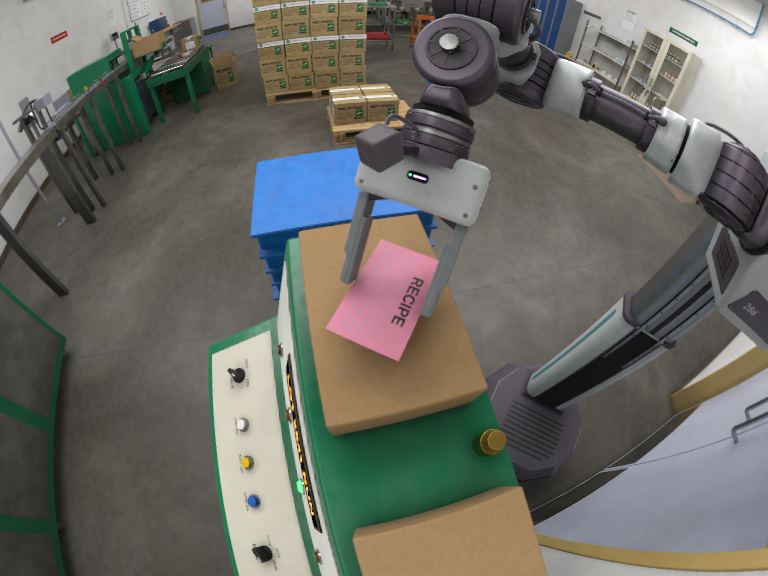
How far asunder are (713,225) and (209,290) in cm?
215.0

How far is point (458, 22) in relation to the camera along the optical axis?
0.187 metres

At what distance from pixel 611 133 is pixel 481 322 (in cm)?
416.8

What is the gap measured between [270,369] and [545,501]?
1.410 meters

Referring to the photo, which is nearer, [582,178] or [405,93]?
[582,178]

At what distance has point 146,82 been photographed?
2468mm

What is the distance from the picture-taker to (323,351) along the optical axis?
1.065 feet

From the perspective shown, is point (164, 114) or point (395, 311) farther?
point (164, 114)

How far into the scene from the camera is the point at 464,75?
0.201 metres

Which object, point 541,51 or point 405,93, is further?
point 405,93

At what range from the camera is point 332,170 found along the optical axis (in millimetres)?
1116

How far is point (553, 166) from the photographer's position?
2649 millimetres

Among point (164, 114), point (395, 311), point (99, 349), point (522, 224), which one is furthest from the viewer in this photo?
point (164, 114)

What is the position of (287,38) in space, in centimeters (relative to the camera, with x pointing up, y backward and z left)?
(257.6, -247.7, 99.6)

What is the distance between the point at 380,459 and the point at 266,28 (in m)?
3.666

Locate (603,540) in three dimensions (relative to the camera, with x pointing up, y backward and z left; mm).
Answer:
(-662, -503, -576)

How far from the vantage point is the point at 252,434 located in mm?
553

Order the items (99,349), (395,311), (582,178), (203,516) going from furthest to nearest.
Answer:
(582,178) → (99,349) → (203,516) → (395,311)

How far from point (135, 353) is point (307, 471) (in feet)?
5.715

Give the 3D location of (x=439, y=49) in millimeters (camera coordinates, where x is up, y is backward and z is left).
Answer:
(188, -199, -44)

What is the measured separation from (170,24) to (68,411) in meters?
10.702

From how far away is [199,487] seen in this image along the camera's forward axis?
1.102 m

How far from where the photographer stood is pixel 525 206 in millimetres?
2250
